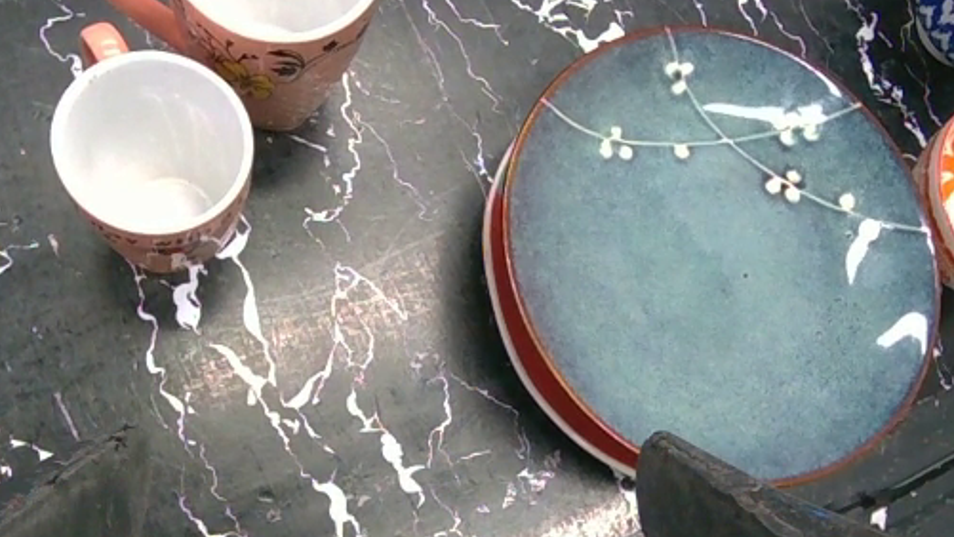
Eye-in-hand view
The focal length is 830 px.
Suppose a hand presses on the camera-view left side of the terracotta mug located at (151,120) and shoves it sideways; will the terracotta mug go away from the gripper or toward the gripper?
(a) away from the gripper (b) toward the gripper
(b)
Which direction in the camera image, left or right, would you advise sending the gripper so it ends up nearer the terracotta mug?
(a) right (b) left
(b)
